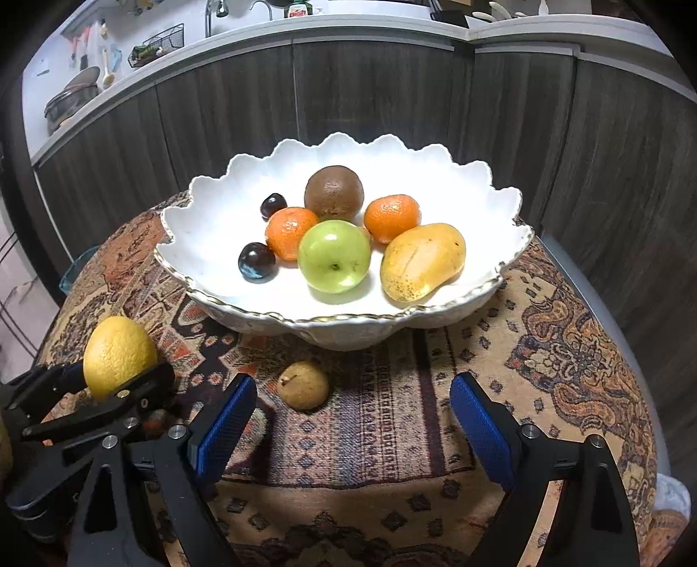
Which is narrower in reality: the mango or the small brown fruit located at column 303, row 384?
[a] the mango
[b] the small brown fruit
b
Is the mango on the right-hand or left-hand side of the white scalloped bowl located at column 209, row 231 in this picture?
[a] right
[b] left
a
Determine if the small brown fruit located at column 303, row 384 sits right or left of the mango in the picture.
[a] left
[b] right
a
How far should the mango located at column 427, row 254 move left/right, up/down and forward/back, in the camera's frame, to reach where the kiwi located at column 335, row 189 is?
[a] right by 0.061 m; up by 0.064 m; forward by 0.051 m
[b] right by 0.061 m; down by 0.064 m; forward by 0.051 m
[c] left by 0.061 m; up by 0.064 m; forward by 0.051 m
[d] left by 0.061 m; down by 0.064 m; forward by 0.051 m
c
